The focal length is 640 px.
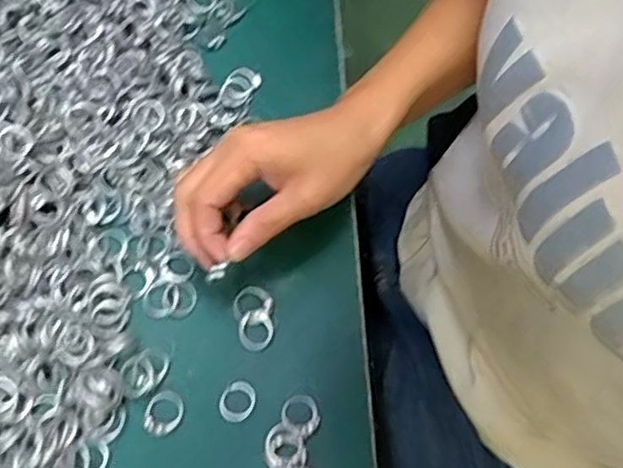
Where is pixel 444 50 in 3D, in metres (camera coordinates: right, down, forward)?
(0.080, -0.111, 0.385)

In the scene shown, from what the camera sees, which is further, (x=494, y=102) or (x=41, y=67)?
(x=41, y=67)

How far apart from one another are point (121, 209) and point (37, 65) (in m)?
0.121

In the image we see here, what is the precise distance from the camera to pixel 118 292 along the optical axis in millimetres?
388

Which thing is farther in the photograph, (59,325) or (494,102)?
(59,325)

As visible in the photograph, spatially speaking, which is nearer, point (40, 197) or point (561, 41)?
point (561, 41)

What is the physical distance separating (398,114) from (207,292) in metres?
0.159

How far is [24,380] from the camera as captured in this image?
1.179ft

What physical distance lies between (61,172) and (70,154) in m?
0.014

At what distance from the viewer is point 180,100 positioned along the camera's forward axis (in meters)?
0.441

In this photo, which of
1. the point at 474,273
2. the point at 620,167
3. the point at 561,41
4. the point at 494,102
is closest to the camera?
the point at 620,167

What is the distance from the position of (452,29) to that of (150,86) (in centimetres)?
20.9

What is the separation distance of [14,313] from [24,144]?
0.361 ft

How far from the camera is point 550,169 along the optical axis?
258mm

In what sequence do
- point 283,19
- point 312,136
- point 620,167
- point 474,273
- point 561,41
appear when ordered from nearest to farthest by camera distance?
point 620,167 → point 561,41 → point 312,136 → point 474,273 → point 283,19

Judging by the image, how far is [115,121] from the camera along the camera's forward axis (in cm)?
42.7

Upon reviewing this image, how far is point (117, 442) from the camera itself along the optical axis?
35.1cm

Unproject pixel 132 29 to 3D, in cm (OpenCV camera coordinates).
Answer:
(-13.2, -15.0, 47.0)

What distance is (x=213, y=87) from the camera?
465 mm

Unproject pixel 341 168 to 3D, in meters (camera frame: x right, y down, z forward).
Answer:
(0.016, -0.036, 0.348)

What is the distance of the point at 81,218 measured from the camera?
0.409m

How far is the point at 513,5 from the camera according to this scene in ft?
0.912

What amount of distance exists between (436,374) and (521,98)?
0.261 m
